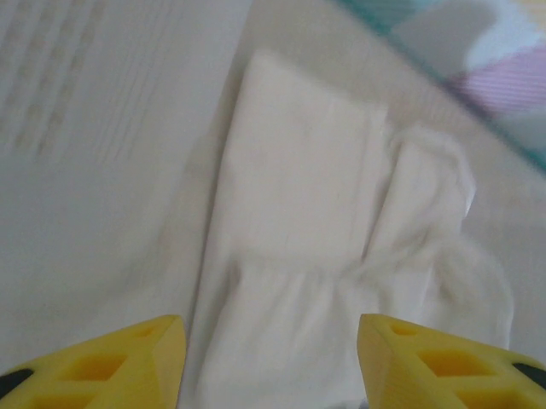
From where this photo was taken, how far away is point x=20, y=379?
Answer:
about 6.1 cm
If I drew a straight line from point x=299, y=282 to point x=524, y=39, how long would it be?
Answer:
about 26.8 cm
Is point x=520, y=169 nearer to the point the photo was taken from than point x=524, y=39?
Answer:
no
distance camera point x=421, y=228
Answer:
about 30.9 cm
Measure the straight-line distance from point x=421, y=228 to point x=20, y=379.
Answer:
about 31.1 cm
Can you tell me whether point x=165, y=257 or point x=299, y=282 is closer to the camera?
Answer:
point x=165, y=257
